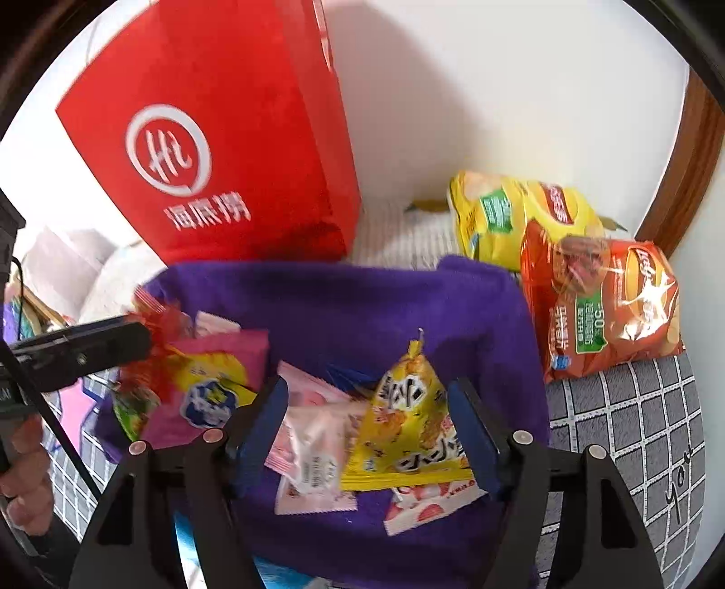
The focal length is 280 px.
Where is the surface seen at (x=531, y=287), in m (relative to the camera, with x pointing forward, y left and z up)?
(0.175, -0.118, 0.015)

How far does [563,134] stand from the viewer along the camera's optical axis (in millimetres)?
210

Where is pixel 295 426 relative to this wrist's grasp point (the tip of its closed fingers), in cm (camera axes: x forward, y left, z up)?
(0.1, 3.8, -2.4)

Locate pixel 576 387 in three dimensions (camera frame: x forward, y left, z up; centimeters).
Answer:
(16.2, -15.8, -6.0)

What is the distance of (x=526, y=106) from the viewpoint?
0.197 m

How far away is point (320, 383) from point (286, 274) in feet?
0.320

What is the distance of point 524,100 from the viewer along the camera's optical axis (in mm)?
192

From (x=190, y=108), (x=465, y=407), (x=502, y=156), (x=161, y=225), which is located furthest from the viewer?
(x=502, y=156)

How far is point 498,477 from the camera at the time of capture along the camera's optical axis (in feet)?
0.200

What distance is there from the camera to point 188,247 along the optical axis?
0.773 ft

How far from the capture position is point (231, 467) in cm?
6.2

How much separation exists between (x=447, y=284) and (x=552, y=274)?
0.255 feet

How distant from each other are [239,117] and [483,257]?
0.204 metres

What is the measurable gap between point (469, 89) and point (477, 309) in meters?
0.216

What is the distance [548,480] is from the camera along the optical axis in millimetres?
51

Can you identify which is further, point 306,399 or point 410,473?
point 306,399

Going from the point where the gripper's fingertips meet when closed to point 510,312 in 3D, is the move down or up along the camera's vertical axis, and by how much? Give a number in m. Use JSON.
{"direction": "up", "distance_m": 0.033}

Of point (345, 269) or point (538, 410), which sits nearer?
point (538, 410)

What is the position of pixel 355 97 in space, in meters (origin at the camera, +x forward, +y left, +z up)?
(0.216, 0.012, 0.206)

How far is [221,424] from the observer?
137 mm

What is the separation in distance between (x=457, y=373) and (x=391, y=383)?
0.074 metres

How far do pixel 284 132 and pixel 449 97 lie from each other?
0.178 metres

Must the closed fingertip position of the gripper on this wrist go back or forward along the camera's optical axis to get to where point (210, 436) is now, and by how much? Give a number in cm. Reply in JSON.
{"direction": "back", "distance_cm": 6.1}

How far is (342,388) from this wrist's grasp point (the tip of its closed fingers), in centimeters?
5.1

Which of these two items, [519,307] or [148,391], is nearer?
[148,391]

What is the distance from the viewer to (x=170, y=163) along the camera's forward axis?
0.483 feet

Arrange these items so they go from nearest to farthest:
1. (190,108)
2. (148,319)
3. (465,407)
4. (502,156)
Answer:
1. (465,407)
2. (190,108)
3. (148,319)
4. (502,156)
